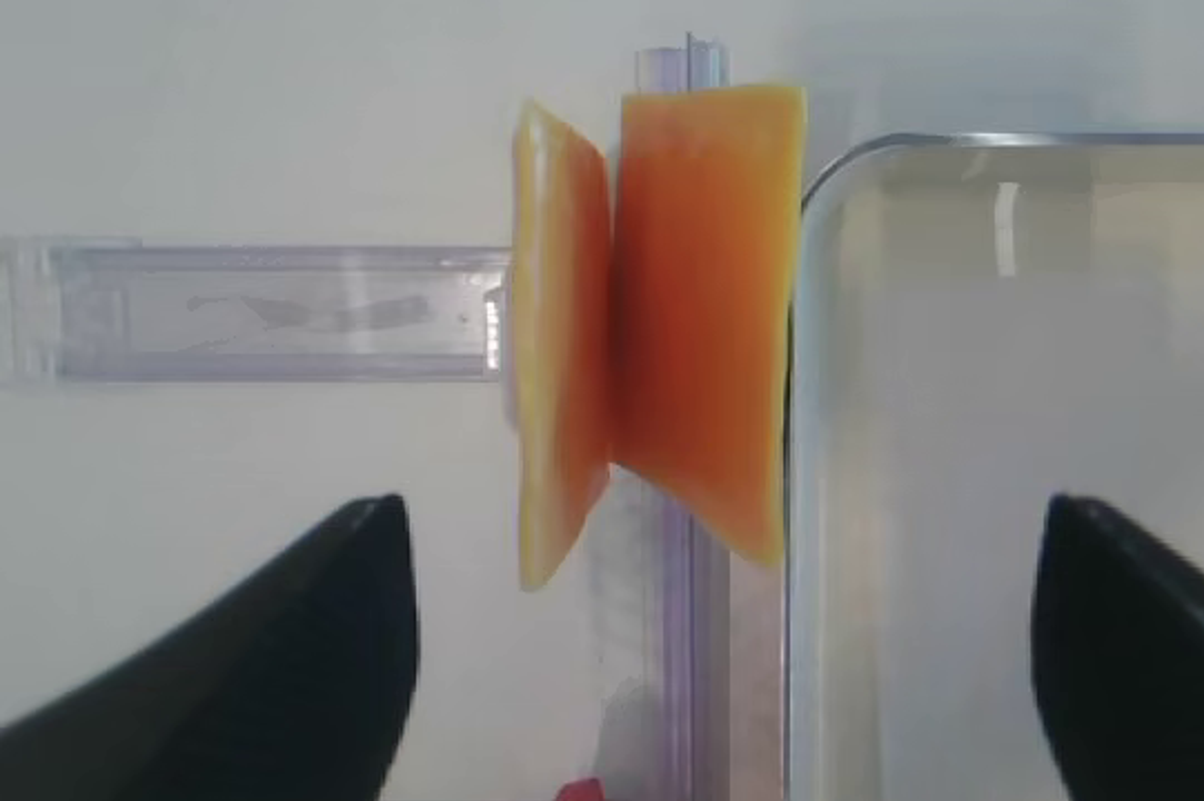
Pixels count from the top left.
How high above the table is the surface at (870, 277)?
Roughly 0.0 centimeters.
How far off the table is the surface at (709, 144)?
Roughly 5.7 centimeters.
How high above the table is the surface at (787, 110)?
Roughly 8.0 centimeters.
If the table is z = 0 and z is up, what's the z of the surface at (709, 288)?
Roughly 6.0 centimeters.
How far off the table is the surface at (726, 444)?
Roughly 6.9 centimeters.
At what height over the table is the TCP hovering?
Roughly 15.9 centimeters.
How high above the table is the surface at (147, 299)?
Roughly 0.0 centimeters.
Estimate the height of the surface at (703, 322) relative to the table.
Roughly 5.9 centimeters.
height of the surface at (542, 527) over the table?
Roughly 9.6 centimeters.
